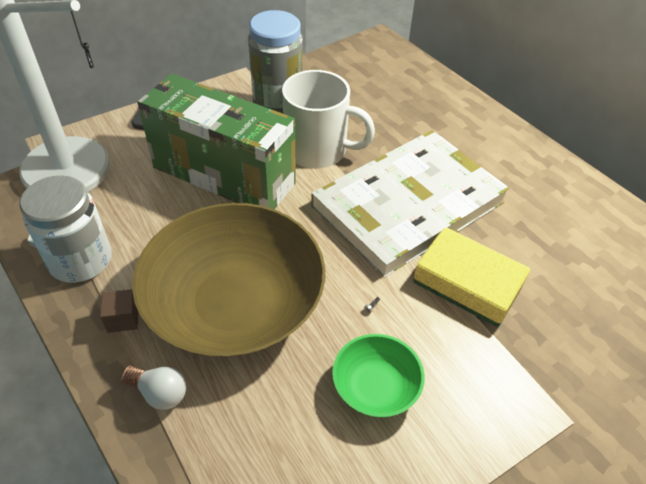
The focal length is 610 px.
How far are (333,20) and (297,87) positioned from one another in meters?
1.69

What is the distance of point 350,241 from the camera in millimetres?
693

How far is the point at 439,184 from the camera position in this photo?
2.382 feet

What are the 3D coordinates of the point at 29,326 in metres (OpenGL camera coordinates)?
(-0.681, -0.195, -1.426)

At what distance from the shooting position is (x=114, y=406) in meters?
0.56

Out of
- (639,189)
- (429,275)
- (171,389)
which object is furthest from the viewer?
(639,189)

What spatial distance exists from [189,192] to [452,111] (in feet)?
1.25

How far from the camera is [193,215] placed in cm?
65.3

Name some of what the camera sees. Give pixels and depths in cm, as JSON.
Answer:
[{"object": "bulb", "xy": [157, 385], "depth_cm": 53.6}, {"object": "bowl", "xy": [378, 374], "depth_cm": 58.4}, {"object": "block", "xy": [119, 311], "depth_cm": 59.3}, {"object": "mug", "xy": [322, 124], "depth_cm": 72.1}]

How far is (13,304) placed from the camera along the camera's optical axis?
4.804 feet

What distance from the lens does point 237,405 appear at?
1.852ft

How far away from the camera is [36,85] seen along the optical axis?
652 millimetres

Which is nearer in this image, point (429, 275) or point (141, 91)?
point (429, 275)

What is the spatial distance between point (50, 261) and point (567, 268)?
548mm

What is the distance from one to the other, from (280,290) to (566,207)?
0.36 metres

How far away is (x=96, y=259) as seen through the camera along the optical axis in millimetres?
636

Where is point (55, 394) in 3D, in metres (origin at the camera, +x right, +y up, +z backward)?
(-0.574, -0.327, -1.318)

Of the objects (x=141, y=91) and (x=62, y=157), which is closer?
(x=62, y=157)
